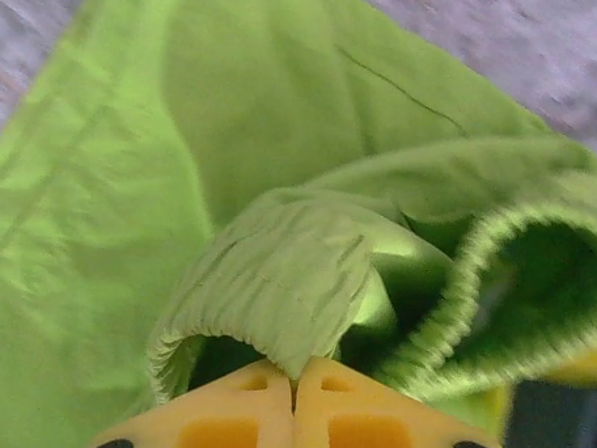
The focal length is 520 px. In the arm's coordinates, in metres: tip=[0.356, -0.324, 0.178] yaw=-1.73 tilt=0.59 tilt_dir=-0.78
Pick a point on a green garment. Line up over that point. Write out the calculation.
Green garment: at (219, 87)
Where the gripper would land: (181, 290)
Gap right in the picture ≈ 0.014 m
Gap up in the picture ≈ 0.082 m
Picture right, in the arm's axes = (cos(yaw), sin(yaw)) = (cos(-1.73), sin(-1.73)) = (-0.159, -0.987)
Picture up, in the arm's axes = (-sin(yaw), cos(yaw)) = (0.987, -0.159)
Move = gap right × picture right + gap up × picture up = 0.014 × (-0.159, -0.987) + 0.082 × (0.987, -0.159) = (0.079, -0.027) m
Target = tip + move = (0.356, -0.324) + (0.079, -0.027) = (0.435, -0.351) m
Length of the move = √(0.079² + (-0.027)²) = 0.083 m
Lined up already (within 0.02 m)? 0.083 ≥ 0.02, so no
